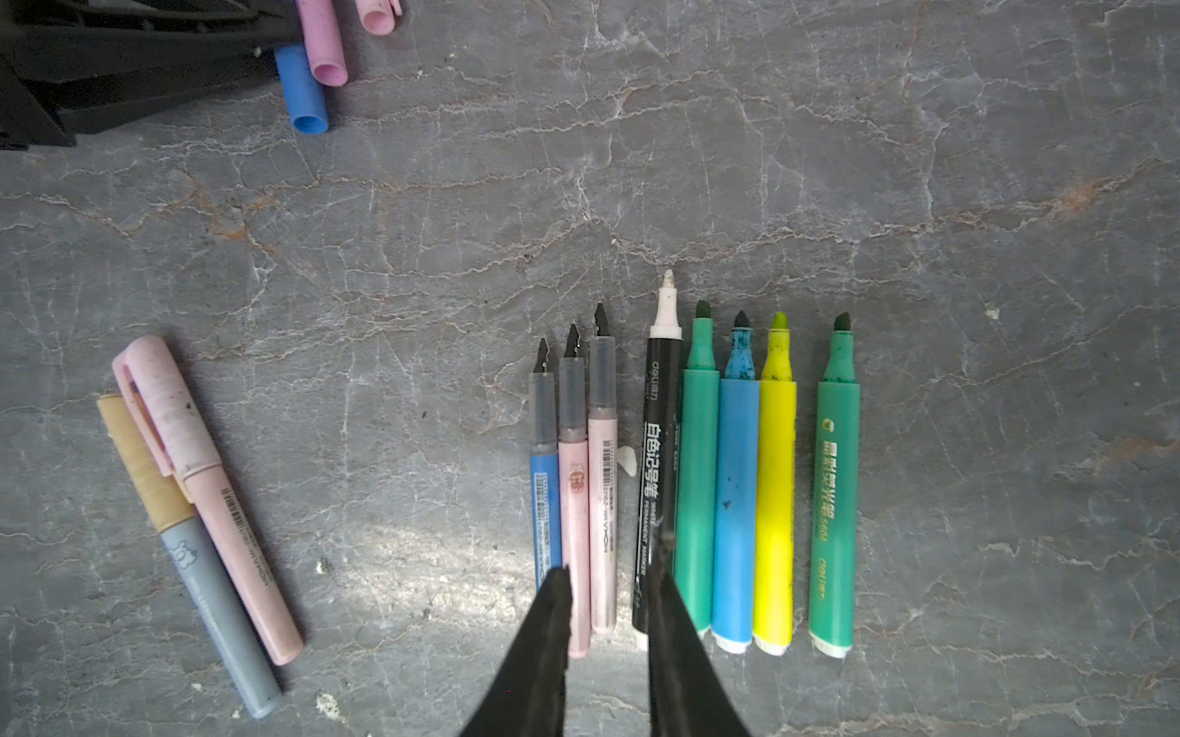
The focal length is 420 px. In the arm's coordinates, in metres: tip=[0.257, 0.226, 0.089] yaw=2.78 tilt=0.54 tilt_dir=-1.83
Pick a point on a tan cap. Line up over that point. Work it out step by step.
Tan cap: pixel (130, 453)
Where the gripper would land: (611, 504)
Error right in the picture ≈ -0.191 m
Error up in the picture ≈ 0.020 m
Picture right, in the arm's axes = (cos(yaw), sin(yaw)) = (cos(2.78), sin(2.78)) = (-0.935, 0.354)
Picture up, in the arm's axes = (-sin(yaw), cos(yaw)) = (-0.354, -0.935)
Move = error right × picture right + error up × picture up = -0.191 × (-0.935, 0.354) + 0.020 × (-0.354, -0.935) = (0.172, -0.086) m
Goal = tip + move = (0.257, 0.226) + (0.172, -0.086) = (0.429, 0.140) m
Distance to move = √(0.172² + (-0.086)²) = 0.192 m
Lined up already (within 0.02 m)? 0.192 ≥ 0.02, so no
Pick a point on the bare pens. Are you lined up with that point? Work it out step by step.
Bare pens: pixel (733, 510)
Where the gripper would land: (611, 504)
Error right in the picture ≈ 0.046 m
Error up in the picture ≈ -0.001 m
Picture right, in the arm's axes = (cos(yaw), sin(yaw)) = (cos(2.78), sin(2.78)) = (-0.935, 0.354)
Picture up, in the arm's axes = (-sin(yaw), cos(yaw)) = (-0.354, -0.935)
Move = error right × picture right + error up × picture up = 0.046 × (-0.935, 0.354) + (-0.001) × (-0.354, -0.935) = (-0.043, 0.017) m
Goal = tip + move = (0.257, 0.226) + (-0.043, 0.017) = (0.214, 0.243) m
Distance to move = √((-0.043)² + 0.017²) = 0.046 m
Lined up (within 0.02 m)? 0.046 ≥ 0.02, so no
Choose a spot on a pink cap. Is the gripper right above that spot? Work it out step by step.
Pink cap: pixel (166, 401)
Where the gripper would land: (611, 504)
Error right in the picture ≈ -0.178 m
Error up in the picture ≈ 0.038 m
Picture right, in the arm's axes = (cos(yaw), sin(yaw)) = (cos(2.78), sin(2.78)) = (-0.935, 0.354)
Picture up, in the arm's axes = (-sin(yaw), cos(yaw)) = (-0.354, -0.935)
Move = error right × picture right + error up × picture up = -0.178 × (-0.935, 0.354) + 0.038 × (-0.354, -0.935) = (0.153, -0.099) m
Goal = tip + move = (0.257, 0.226) + (0.153, -0.099) = (0.410, 0.127) m
Distance to move = √(0.153² + (-0.099)²) = 0.182 m
Lined up (within 0.02 m)? 0.182 ≥ 0.02, so no
